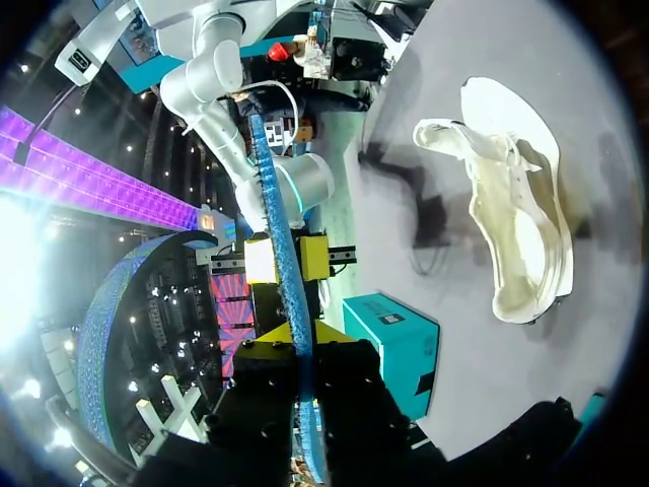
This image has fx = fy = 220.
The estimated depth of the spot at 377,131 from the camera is 22 in.
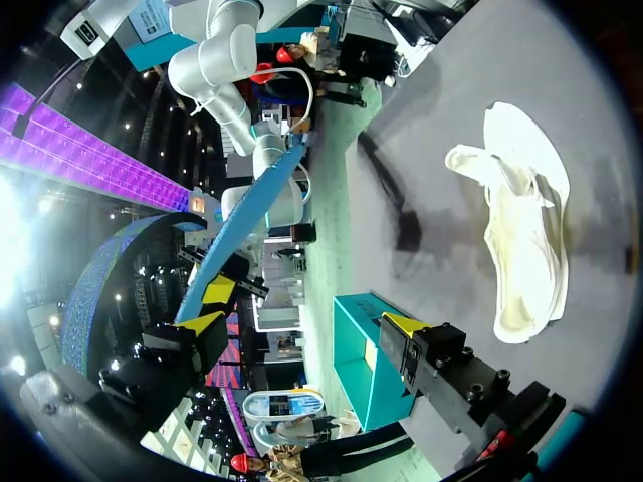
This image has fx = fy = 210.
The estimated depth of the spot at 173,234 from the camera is 202 in.
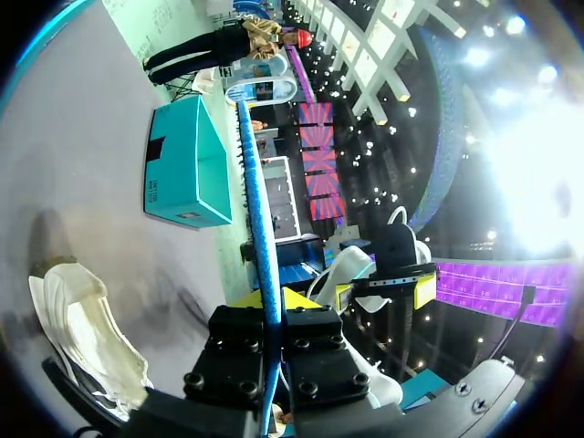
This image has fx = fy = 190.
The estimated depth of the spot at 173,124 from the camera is 15 in.
